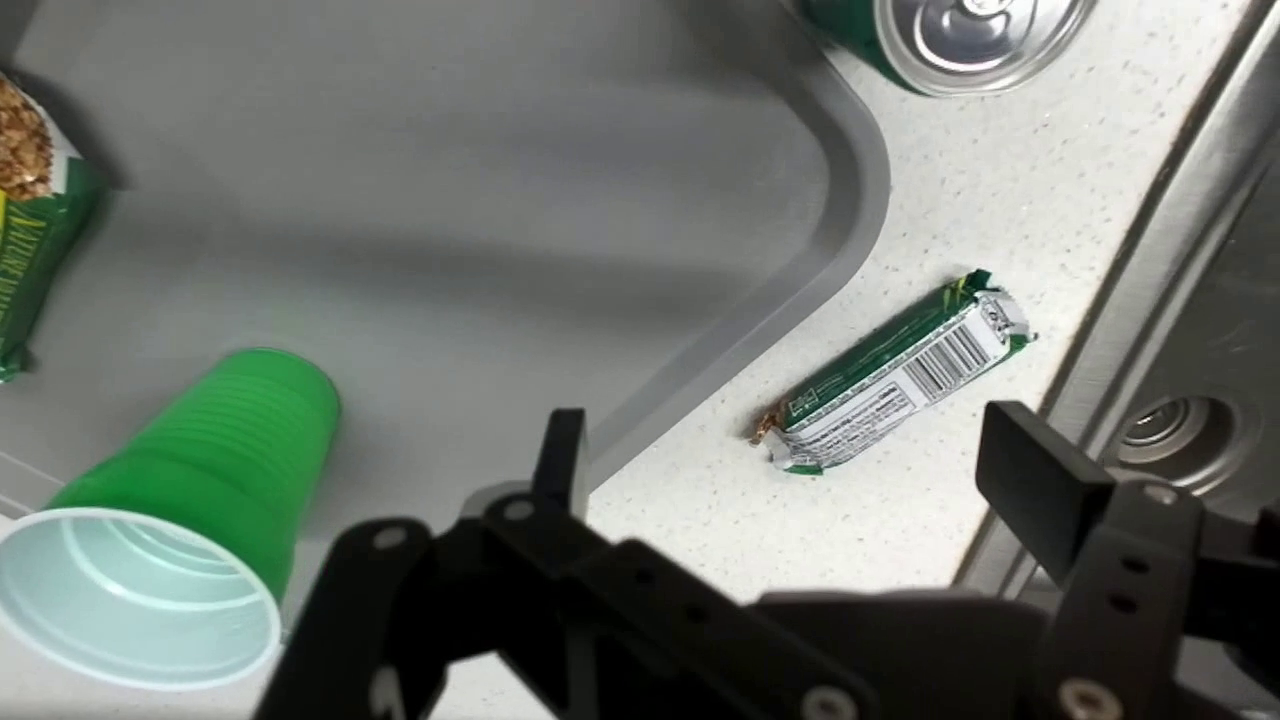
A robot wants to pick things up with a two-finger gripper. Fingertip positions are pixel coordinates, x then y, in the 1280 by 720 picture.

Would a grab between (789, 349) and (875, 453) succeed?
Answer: Yes

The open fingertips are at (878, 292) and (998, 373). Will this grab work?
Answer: Yes

